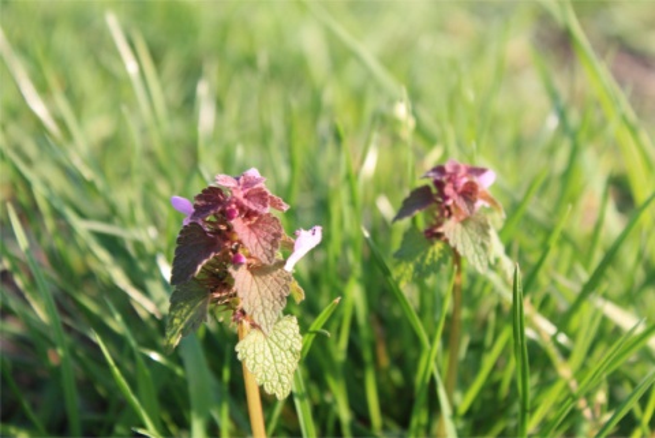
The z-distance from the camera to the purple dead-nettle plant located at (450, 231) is 0.333 m.
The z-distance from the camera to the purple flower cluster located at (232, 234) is 0.302 m.
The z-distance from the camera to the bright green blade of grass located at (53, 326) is 0.368 m.
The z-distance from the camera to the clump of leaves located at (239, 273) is 0.299 m.
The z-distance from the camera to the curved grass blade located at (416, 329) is 0.346 m.
